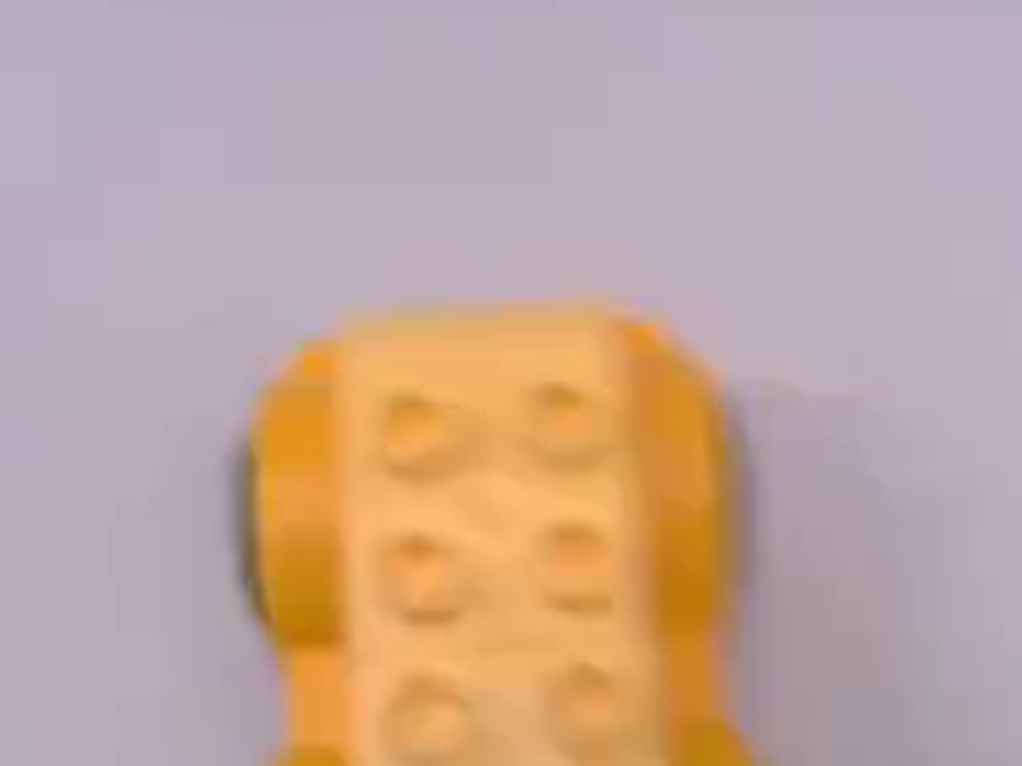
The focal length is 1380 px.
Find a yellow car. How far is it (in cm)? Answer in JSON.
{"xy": [530, 736], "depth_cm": 14.1}
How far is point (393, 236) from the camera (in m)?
0.203
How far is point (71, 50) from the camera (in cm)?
21.6
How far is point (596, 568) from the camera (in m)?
0.145
